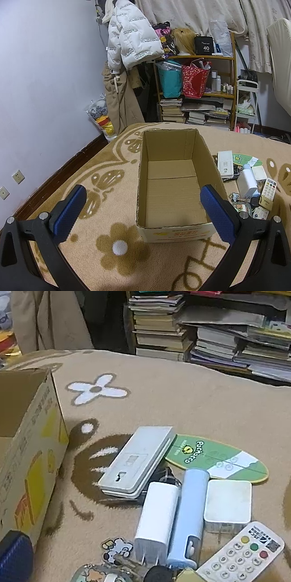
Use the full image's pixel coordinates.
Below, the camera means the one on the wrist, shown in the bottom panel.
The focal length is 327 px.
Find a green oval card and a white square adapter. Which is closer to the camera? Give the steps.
Green oval card: pixel (215, 456), depth ≈ 37.4 cm
White square adapter: pixel (228, 504), depth ≈ 31.0 cm
Compare the depths: 31.0 < 37.4
Closer: white square adapter
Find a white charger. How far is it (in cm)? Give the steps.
Pixel: (154, 520)
Edges: (139, 520), (172, 527)
Span in pixels = √((172 - 139)² + (527 - 520)²) = 34 px
Physical span ≈ 2.9 cm
Depth = focal length · physical span / span in pixels = 327 · 2.9 / 34 = 27.9 cm
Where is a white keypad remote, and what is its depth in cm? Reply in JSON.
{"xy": [241, 554], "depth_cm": 27.3}
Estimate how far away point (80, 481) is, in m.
0.367
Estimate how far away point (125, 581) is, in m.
0.253
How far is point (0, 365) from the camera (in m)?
1.342
